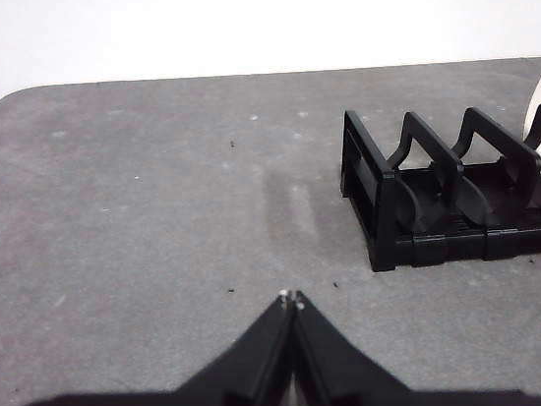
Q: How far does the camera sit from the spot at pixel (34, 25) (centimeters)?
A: ~69.3 centimetres
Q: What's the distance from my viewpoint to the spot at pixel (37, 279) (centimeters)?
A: ~32.6 centimetres
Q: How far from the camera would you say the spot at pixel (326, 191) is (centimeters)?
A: ~41.7 centimetres
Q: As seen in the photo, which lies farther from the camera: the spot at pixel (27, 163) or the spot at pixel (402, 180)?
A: the spot at pixel (27, 163)
